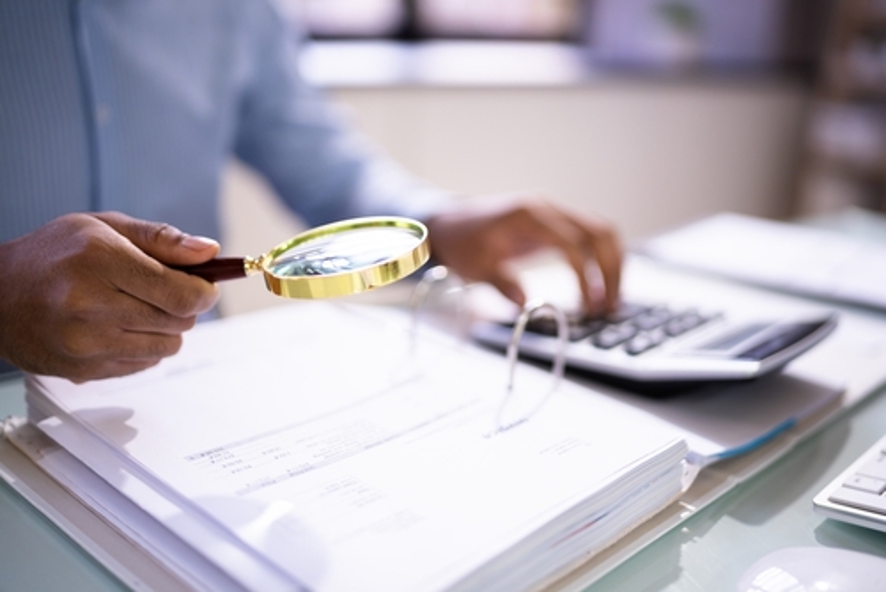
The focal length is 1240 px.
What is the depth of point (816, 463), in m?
0.65
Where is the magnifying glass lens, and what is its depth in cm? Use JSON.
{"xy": [344, 252], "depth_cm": 57.6}
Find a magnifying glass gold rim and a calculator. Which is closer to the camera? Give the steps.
Magnifying glass gold rim: at (349, 275), depth ≈ 55.0 cm
Calculator: at (663, 344), depth ≈ 71.6 cm
Comparison: 55.0 < 71.6
Closer: magnifying glass gold rim
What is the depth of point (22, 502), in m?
0.58
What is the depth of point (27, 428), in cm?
62.9
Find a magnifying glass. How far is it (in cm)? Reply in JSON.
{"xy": [332, 259], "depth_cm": 57.1}
